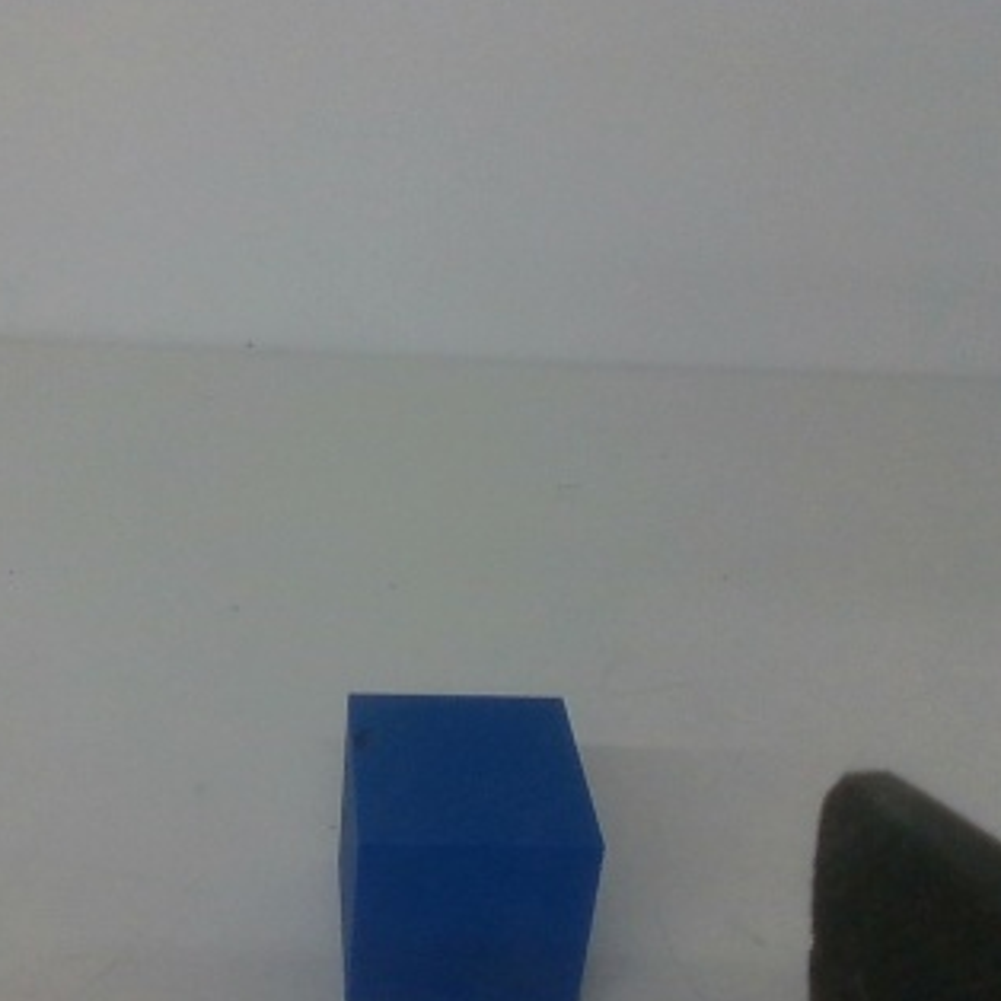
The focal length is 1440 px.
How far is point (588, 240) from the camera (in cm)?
61.5
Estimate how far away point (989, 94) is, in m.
0.580
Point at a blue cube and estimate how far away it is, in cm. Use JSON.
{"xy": [473, 836], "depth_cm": 28.7}
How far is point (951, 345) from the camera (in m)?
0.633
